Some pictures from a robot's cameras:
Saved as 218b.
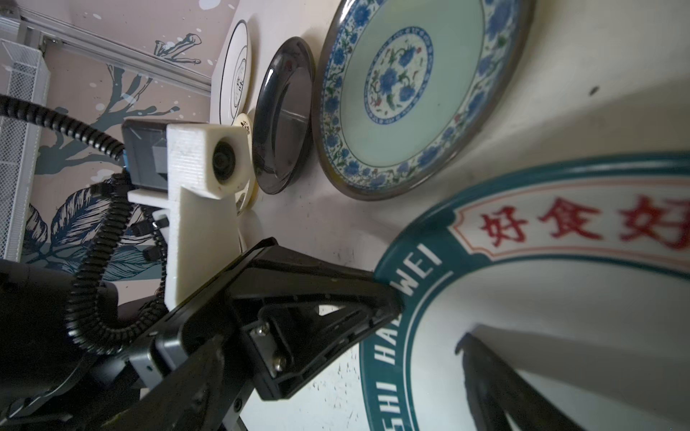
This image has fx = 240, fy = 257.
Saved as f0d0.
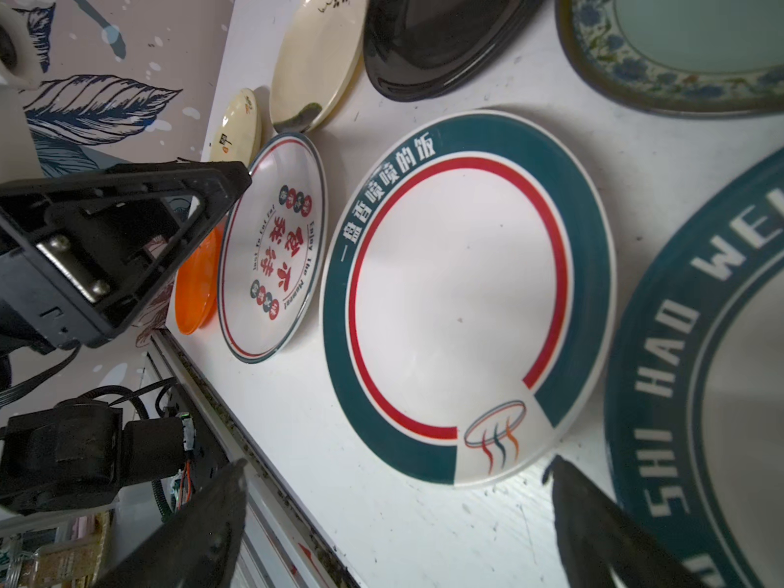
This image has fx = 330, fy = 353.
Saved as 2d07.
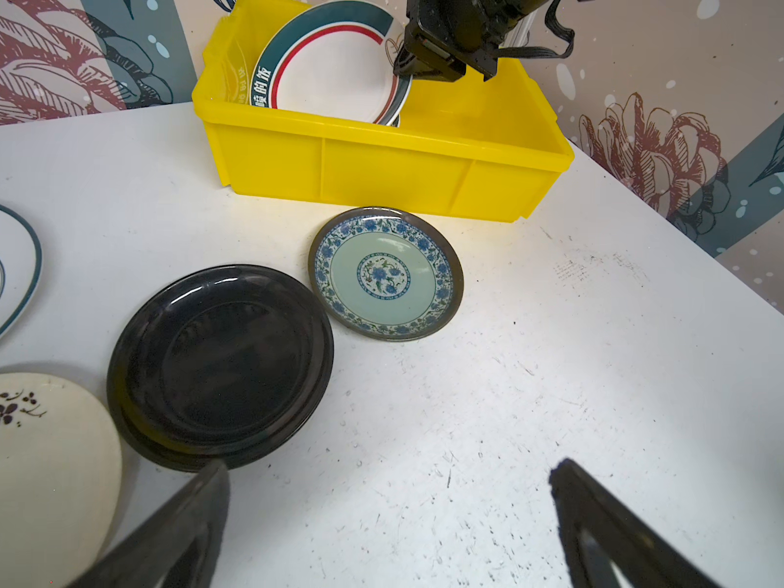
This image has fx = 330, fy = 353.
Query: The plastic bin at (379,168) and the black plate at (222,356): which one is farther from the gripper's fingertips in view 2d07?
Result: the plastic bin
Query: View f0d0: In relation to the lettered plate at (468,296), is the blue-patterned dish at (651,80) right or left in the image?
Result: right
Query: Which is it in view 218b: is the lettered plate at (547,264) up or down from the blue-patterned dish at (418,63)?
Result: down
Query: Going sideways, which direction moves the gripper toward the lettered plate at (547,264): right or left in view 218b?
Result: right
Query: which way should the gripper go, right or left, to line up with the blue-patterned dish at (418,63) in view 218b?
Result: right
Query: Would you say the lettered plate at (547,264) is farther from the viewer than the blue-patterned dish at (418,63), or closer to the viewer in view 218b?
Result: closer
